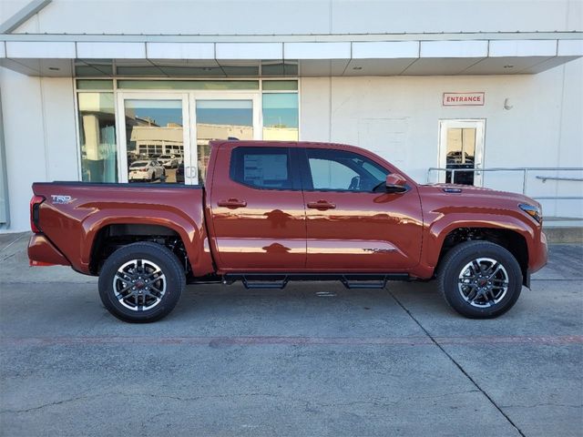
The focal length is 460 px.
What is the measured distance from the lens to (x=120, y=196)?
481 centimetres

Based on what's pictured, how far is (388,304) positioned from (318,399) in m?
2.48

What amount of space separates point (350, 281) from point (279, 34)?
601cm

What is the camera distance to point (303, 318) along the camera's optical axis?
5.11 m

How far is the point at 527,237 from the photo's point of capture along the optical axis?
4996mm

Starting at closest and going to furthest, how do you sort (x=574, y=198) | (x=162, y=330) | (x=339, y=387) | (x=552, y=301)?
(x=339, y=387) → (x=162, y=330) → (x=552, y=301) → (x=574, y=198)

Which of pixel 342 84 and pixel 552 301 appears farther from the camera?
pixel 342 84

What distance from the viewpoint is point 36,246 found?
487 centimetres

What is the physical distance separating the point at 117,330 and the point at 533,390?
3.85 m

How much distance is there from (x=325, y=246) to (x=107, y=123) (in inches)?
297

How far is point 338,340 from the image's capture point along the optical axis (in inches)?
175

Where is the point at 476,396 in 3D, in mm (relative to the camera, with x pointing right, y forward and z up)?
(1361, 3385, -1308)

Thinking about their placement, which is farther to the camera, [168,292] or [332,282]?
[332,282]

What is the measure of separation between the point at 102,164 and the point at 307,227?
7.41 metres

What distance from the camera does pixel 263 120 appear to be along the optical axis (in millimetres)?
10477

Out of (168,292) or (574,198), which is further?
(574,198)

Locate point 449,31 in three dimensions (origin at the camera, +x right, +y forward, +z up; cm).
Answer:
(343, 999, 406)

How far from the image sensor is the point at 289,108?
34.3 feet

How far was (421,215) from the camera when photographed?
16.1ft

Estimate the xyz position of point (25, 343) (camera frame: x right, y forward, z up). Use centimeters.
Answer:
(-255, 443, -120)

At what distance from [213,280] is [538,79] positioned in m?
9.06

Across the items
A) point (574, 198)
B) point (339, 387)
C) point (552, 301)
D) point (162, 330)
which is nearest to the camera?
point (339, 387)

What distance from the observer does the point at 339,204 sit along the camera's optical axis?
489cm
